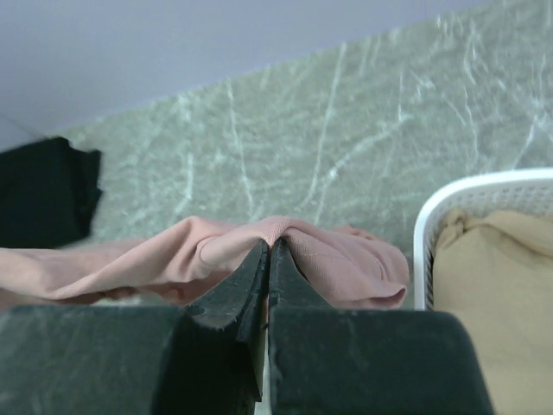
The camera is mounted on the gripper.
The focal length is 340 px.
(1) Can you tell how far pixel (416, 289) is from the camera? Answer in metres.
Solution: 0.341 m
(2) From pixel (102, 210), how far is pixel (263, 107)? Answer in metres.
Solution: 0.382 m
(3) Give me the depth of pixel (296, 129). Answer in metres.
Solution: 0.586 m
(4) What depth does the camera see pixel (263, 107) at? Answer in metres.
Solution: 0.634 m
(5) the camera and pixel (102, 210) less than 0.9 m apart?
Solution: Yes
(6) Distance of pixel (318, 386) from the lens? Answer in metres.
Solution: 0.029 m
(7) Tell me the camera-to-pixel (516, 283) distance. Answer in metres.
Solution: 0.326 m
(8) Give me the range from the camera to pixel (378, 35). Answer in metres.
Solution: 0.603 m
